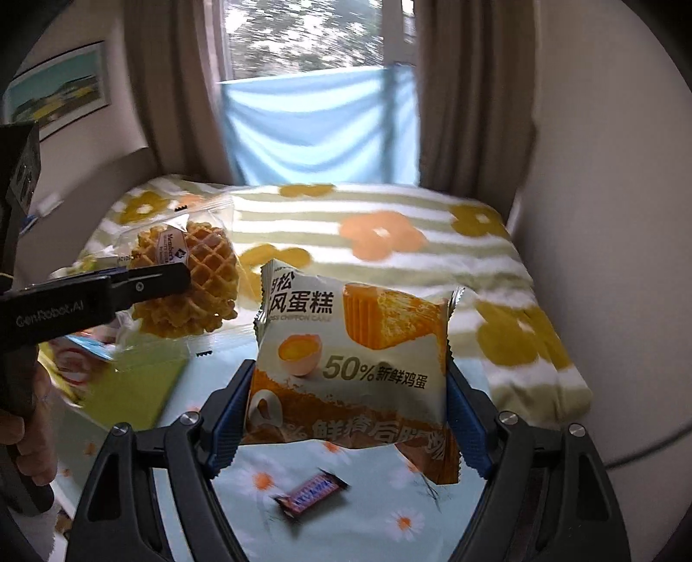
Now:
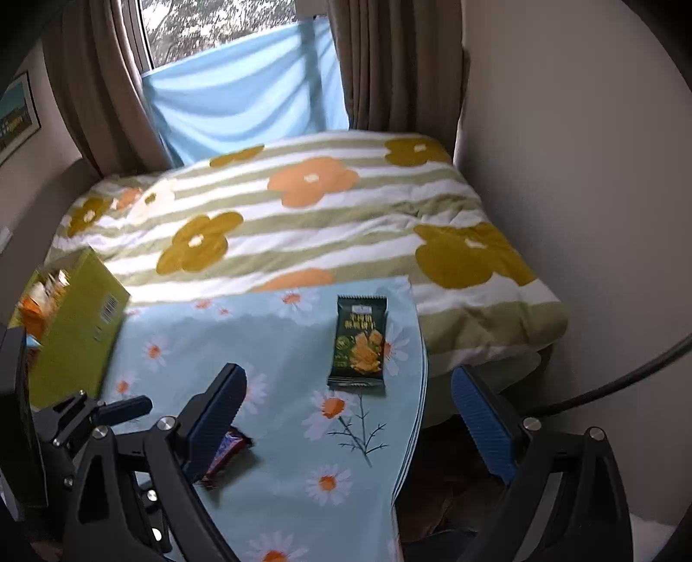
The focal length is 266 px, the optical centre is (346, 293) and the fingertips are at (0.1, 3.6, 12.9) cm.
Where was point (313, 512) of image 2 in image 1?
[387, 546]
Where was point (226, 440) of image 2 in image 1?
[321, 484]
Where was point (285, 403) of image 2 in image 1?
[377, 459]
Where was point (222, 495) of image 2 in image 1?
[303, 529]
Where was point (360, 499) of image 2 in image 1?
[428, 538]
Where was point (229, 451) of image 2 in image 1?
[324, 494]
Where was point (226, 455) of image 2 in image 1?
[321, 497]
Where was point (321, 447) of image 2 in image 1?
[403, 495]
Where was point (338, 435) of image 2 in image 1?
[417, 485]
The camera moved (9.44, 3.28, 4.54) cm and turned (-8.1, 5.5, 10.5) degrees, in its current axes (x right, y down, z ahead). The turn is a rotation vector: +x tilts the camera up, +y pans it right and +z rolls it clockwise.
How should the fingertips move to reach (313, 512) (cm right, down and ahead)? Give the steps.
In image 1: (387, 546)
Lens distortion: too large to triangulate
Depth by eye ≈ 16.6 cm
Right of the camera ≈ -2.7 cm
Down from the camera ≈ 18.4 cm
From the fingertips = (right, down, depth) − fingertips = (-2.7, 18.4, 16.6) − (0.1, 3.6, 12.9) = (-2.8, 14.8, 3.7) cm
Would the fingertips close on that exact spot? no
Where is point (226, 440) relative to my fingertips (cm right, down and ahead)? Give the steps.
In image 1: (321, 484)
Lens distortion: too large to triangulate
Depth by eye ≈ 19.5 cm
Right of the camera ≈ -10.8 cm
Down from the camera ≈ 13.3 cm
From the fingertips = (right, down, depth) − fingertips = (-10.8, 13.3, 19.5) − (0.1, 3.6, 12.9) = (-10.9, 9.7, 6.6) cm
Would the fingertips close on that exact spot? no
